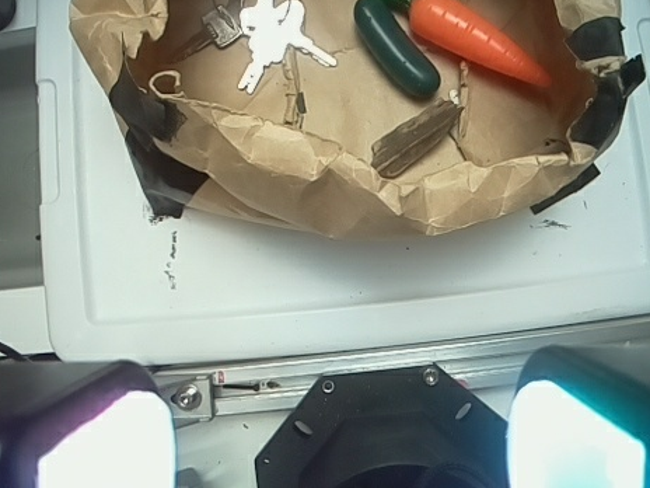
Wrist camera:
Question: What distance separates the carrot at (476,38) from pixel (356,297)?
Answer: 17.3 cm

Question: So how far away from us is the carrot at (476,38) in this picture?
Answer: 27.0 cm

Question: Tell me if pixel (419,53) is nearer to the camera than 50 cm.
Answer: yes

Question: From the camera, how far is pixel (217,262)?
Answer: 28.7 cm

